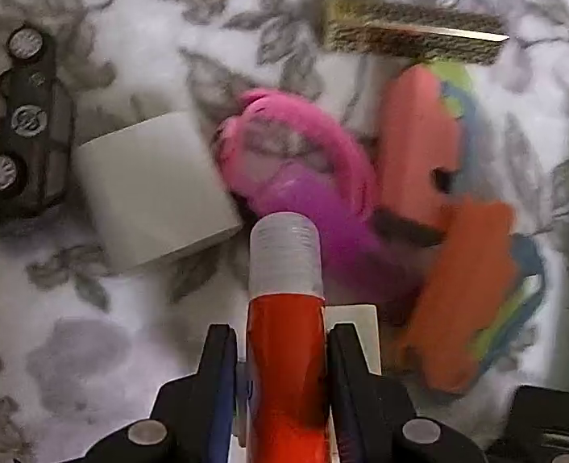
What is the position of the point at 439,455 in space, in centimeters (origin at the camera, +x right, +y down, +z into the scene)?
(2.5, 3.6, 7.2)

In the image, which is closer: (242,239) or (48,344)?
(48,344)

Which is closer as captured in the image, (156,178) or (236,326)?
(156,178)

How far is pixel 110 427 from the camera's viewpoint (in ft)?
0.487

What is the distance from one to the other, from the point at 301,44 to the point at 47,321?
5.82 inches

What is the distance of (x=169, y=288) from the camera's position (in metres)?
0.164

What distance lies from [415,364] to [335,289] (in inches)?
1.53

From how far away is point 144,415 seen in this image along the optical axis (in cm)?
15.3

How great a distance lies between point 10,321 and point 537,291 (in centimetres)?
20.2

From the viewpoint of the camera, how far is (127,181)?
0.142 m

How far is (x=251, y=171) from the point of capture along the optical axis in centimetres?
18.1

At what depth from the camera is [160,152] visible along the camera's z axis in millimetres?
147

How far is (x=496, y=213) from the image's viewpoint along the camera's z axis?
16.0 cm

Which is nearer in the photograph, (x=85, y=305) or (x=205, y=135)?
(x=85, y=305)

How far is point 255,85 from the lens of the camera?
0.621 feet

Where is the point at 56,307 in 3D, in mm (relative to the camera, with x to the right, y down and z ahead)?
(-76, 26, 151)

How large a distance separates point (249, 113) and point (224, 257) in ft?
0.169

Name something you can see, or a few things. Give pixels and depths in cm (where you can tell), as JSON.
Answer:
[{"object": "dark toy car", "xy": [29, 135], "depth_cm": 13.2}, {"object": "white cube-shaped charger", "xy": [153, 198], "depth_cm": 14.3}, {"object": "gold-patterned bar", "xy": [411, 32], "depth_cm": 19.0}, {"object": "pink band", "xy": [301, 150]}, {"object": "red glue stick", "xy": [284, 360], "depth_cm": 11.0}]
